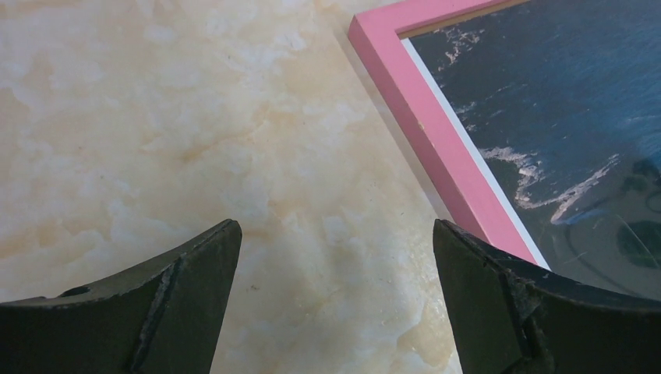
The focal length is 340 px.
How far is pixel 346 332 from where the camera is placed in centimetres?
17.7

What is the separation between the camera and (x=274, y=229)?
0.19 meters

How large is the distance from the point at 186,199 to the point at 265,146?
0.174ft

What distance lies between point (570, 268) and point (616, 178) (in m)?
0.08

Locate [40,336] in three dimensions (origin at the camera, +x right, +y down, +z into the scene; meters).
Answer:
(-0.045, 0.023, 0.051)

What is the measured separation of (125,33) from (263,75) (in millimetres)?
87

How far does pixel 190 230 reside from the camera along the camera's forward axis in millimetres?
178

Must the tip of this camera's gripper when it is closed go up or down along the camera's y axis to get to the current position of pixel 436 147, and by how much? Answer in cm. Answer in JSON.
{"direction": "up", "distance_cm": 4.3}

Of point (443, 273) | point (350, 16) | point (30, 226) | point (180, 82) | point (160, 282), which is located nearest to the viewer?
point (160, 282)

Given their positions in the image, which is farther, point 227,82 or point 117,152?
point 227,82

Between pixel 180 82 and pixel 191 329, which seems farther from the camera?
pixel 180 82

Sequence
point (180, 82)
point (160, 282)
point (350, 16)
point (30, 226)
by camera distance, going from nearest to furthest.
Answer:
point (160, 282), point (30, 226), point (180, 82), point (350, 16)

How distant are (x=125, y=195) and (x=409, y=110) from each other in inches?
6.62

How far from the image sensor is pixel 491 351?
95 millimetres

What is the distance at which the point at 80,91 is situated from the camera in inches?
7.48

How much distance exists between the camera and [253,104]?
0.680 feet

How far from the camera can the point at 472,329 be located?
0.354 ft

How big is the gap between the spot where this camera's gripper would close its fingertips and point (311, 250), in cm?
4.3

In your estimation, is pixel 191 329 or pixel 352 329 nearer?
pixel 191 329

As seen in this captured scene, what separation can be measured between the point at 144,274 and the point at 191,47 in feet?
0.56

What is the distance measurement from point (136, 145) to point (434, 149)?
0.560 ft

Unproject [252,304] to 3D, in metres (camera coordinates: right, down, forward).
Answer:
(-0.043, 0.060, 0.172)

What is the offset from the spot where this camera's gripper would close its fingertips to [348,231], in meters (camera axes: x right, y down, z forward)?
(0.007, 0.006, 0.044)

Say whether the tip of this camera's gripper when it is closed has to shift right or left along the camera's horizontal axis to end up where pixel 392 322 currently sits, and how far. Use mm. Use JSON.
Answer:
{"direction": "right", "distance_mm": 31}

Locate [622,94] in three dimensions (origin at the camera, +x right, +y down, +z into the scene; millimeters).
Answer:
(219, -71, 254)

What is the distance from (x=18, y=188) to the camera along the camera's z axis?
169 millimetres

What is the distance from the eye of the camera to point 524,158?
0.22 metres
